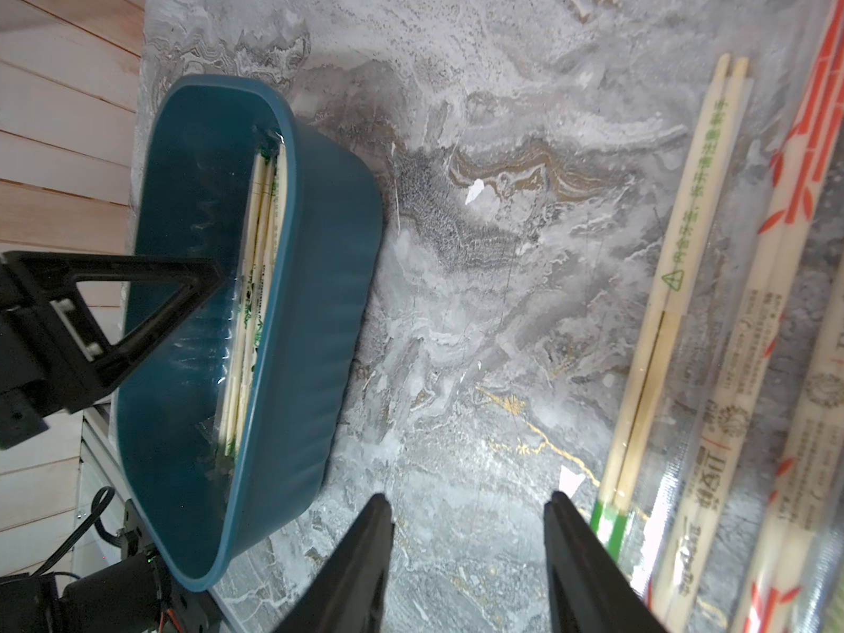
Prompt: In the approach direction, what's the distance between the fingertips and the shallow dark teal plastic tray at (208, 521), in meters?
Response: 0.078 m

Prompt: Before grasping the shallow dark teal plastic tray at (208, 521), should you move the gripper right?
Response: No

